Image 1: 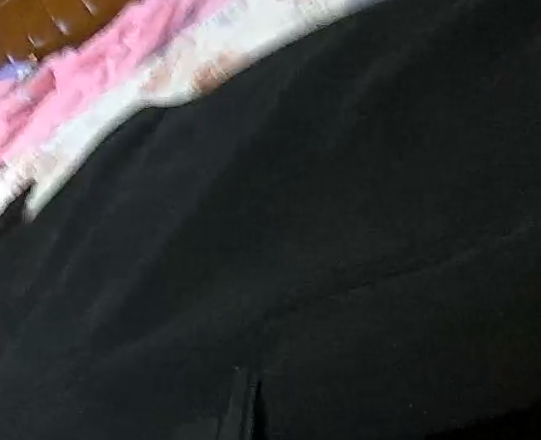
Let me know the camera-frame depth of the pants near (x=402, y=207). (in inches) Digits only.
5.8
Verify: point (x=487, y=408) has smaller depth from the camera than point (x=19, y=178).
yes
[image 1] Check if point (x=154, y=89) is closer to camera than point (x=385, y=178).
no
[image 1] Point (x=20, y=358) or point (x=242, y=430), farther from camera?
point (x=20, y=358)
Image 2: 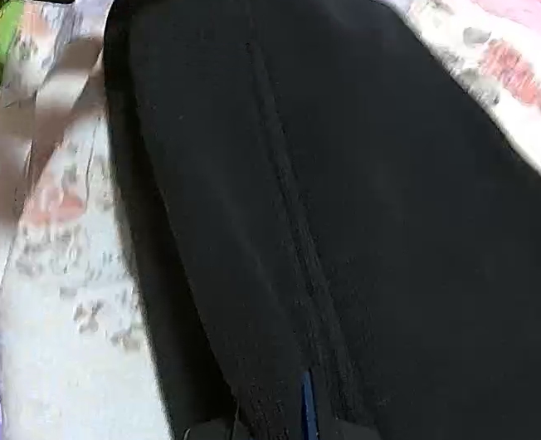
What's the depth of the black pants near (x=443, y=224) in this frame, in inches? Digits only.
7.2
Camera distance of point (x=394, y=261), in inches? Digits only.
6.4
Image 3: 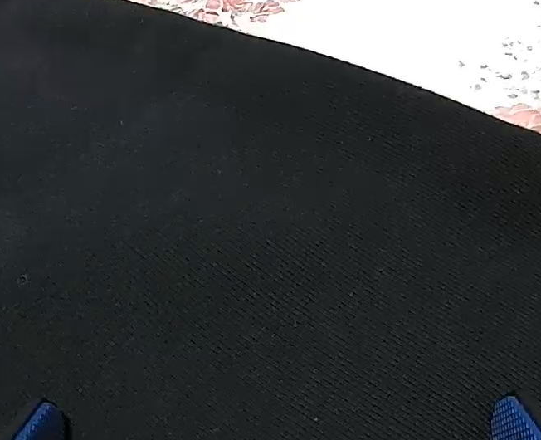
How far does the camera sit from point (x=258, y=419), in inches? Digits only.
4.2
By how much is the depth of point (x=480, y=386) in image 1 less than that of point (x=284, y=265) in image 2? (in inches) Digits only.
1.8
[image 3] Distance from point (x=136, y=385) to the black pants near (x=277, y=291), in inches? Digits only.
1.6
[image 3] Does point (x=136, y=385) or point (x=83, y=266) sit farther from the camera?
point (x=83, y=266)
